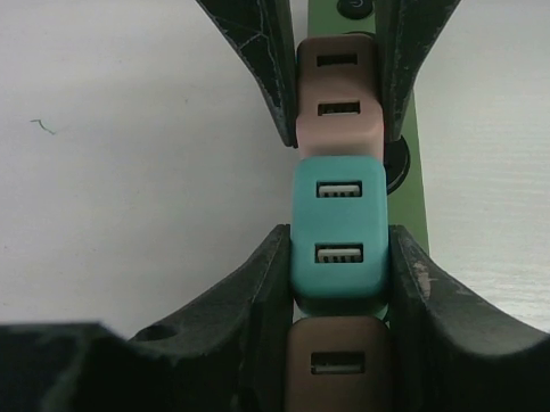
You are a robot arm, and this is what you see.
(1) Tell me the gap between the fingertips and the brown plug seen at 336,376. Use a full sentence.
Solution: The brown plug seen at 336,376 sits 4.9 centimeters from the gripper's fingertips.
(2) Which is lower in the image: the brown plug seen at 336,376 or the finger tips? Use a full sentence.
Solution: In the image, the brown plug seen at 336,376 appears lower than the finger tips.
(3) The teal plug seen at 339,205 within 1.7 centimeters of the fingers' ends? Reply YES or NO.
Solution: NO.
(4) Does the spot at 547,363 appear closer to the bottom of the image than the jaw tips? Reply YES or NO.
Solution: YES.
